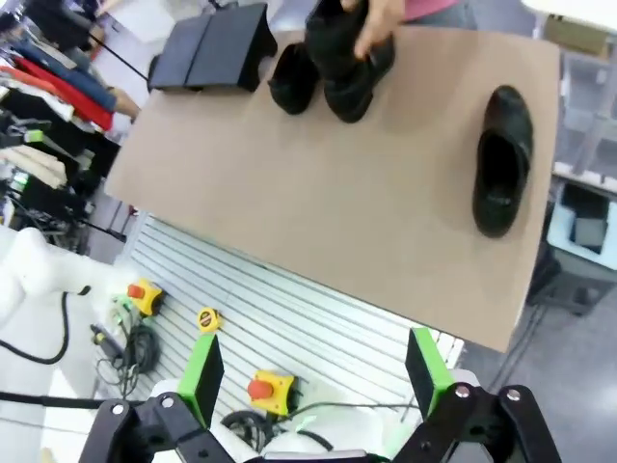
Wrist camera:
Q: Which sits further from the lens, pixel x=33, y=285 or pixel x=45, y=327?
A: pixel x=45, y=327
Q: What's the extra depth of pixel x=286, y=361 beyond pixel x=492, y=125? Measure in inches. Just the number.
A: 11.3
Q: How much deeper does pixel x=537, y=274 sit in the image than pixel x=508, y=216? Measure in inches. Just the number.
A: 21.4
